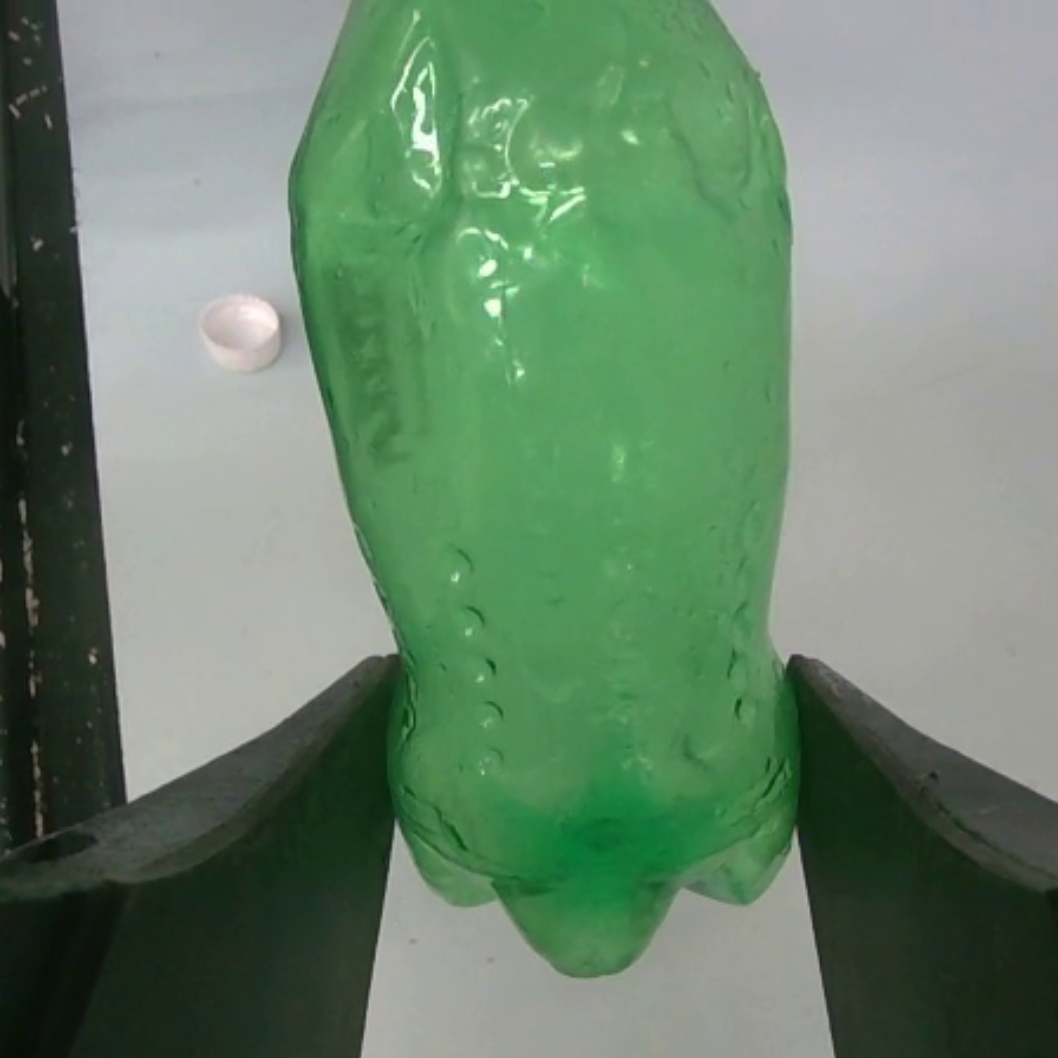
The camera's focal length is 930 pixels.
- Tell me the distance from the viewpoint to the white cap. In cm, please.
- 38.5 centimeters.
- What width must the gripper clear to close on the white cap, in cm?
- 3.2 centimeters.
- distance camera the green bottle
In cm, please.
- 9.4 centimeters.
- How far are the white cap @ (239,324) and the green bottle @ (541,225) from each other, in cm?
- 33.2 centimeters.
